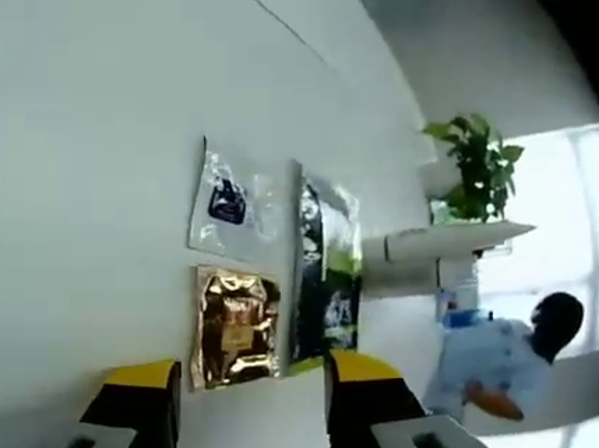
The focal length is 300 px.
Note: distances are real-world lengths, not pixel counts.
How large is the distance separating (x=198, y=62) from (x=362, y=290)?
0.831 ft

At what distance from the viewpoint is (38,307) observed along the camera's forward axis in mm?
70

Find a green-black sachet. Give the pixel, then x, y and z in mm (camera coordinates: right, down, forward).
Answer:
[326, 271], at (21, 36, 227)

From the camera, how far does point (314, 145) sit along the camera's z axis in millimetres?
258

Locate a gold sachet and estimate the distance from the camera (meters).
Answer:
[238, 327], 0.146 meters

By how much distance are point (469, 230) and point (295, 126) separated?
0.178 meters

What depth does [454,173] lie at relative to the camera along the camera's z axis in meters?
0.840

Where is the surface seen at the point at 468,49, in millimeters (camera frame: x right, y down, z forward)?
(1575, -1507, 1980)

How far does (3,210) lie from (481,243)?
1.021 feet

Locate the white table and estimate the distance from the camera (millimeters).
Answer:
[11,166], 66 millimeters

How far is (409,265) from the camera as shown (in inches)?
10.32

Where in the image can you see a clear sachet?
(232, 201)

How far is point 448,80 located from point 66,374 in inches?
109.76

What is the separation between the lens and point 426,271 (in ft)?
0.841

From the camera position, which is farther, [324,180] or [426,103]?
[426,103]

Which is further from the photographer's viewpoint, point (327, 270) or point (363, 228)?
point (363, 228)

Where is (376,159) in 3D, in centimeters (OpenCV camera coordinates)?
(11.5, -9.3, 41.9)

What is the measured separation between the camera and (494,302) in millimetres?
1836

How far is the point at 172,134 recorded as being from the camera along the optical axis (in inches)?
5.20

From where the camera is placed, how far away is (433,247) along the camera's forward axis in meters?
0.248
